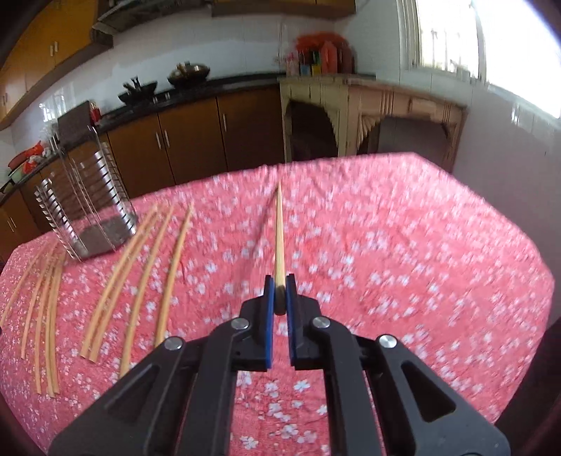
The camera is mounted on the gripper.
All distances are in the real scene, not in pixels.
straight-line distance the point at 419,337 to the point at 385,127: 163 centimeters
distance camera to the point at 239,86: 108 centimeters
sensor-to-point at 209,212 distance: 29 centimeters
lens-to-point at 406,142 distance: 121 centimeters
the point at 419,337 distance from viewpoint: 14 centimeters
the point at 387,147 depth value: 141 centimeters
